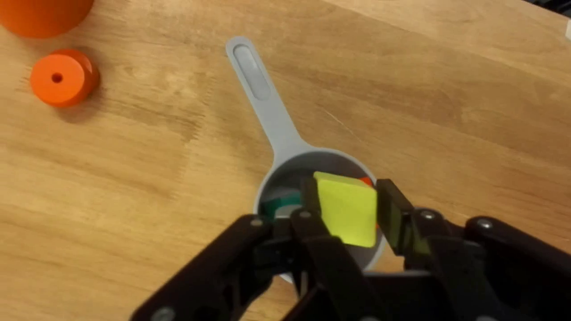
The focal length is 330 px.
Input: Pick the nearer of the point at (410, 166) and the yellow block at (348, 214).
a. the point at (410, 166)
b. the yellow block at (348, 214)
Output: b
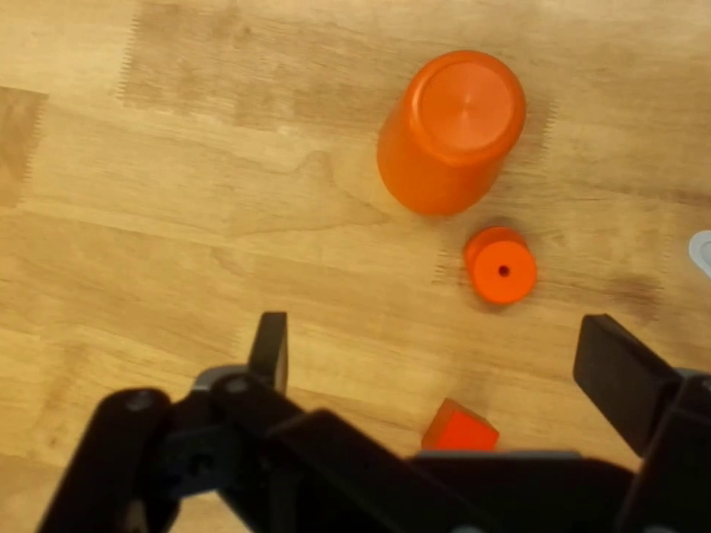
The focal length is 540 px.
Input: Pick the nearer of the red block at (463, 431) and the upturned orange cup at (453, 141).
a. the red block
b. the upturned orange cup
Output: b
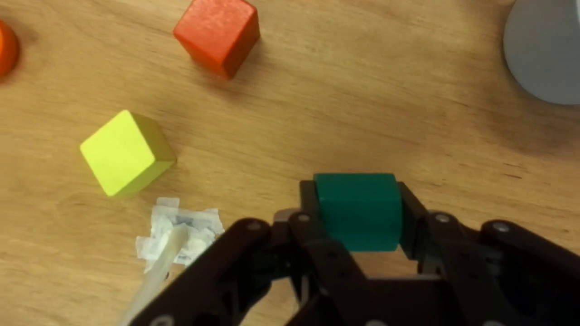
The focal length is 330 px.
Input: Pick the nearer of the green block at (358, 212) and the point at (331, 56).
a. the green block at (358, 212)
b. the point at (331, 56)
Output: a
